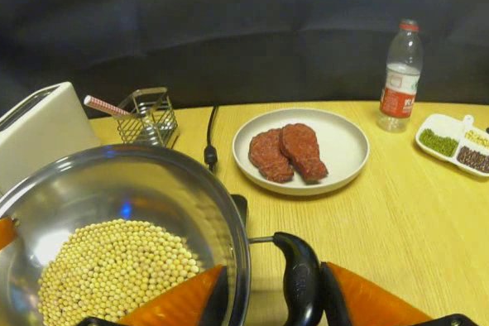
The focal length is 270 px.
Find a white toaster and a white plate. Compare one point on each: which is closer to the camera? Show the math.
White toaster: at (44, 133), depth ≈ 26.0 cm
White plate: at (342, 137), depth ≈ 42.4 cm
Depths: 26.0 < 42.4
Answer: white toaster
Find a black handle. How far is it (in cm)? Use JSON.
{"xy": [304, 297], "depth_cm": 11.3}
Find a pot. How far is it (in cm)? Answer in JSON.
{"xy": [117, 174], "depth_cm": 22.4}
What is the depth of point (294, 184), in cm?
35.3
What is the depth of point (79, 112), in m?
0.342
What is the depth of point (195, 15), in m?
0.417
